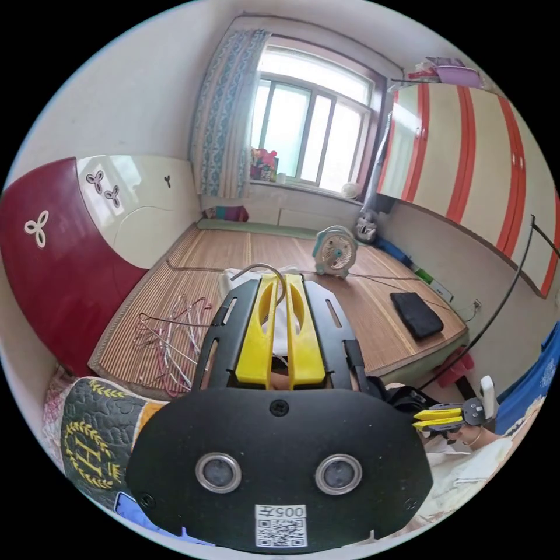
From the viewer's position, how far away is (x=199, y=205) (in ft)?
5.928

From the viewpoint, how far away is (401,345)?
0.768 metres

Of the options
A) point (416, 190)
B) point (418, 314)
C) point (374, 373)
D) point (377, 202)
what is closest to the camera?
point (374, 373)

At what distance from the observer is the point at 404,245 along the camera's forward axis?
2.007 m

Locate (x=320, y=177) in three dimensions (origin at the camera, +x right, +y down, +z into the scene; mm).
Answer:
(610, -1663, 2232)

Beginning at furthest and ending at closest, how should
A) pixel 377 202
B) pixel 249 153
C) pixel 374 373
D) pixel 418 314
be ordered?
pixel 377 202, pixel 249 153, pixel 418 314, pixel 374 373

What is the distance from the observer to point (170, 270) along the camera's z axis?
3.149ft

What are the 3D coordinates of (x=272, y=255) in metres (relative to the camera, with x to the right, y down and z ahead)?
(-0.083, -0.236, 1.407)

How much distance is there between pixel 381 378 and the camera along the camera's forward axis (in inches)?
24.21

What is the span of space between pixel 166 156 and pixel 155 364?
146.5 centimetres

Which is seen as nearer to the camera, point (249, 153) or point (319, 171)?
point (249, 153)

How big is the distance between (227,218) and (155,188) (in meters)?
1.270

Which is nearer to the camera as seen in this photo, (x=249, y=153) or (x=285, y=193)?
(x=249, y=153)

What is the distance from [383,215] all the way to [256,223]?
203.8cm

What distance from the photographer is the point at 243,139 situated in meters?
1.423

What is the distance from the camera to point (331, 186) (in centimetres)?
237.9

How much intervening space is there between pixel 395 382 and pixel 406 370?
4.90 inches

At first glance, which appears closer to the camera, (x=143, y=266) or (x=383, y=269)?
(x=143, y=266)

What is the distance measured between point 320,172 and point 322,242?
5.884ft

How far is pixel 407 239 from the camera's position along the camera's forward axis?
76.47 inches

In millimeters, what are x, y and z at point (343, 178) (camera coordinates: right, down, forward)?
(1050, -1769, 2334)

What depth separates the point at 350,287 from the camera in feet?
3.880

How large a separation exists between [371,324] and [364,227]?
6.074ft
